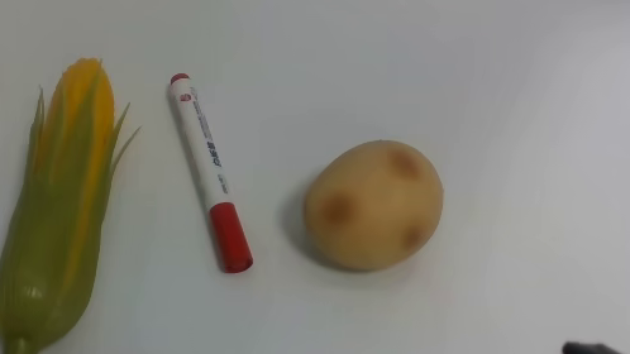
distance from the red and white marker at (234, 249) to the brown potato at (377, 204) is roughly 0.081 metres
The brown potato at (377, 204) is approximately 0.073 metres in width.
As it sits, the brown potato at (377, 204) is 0.055 metres tall.
